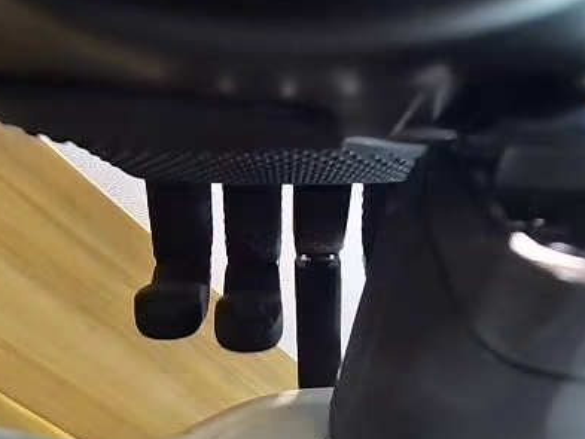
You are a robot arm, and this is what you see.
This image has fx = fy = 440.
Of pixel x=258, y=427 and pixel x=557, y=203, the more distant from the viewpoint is pixel x=258, y=427.
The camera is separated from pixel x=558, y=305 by 4.6 centimeters.
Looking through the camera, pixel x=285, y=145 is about 6.1 centimeters away.
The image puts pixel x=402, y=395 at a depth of 5.6 centimeters.
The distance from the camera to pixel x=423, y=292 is 5.5 centimeters.
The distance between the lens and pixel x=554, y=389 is 4.8 centimeters.
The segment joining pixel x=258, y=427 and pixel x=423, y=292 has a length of 13.3 centimeters.
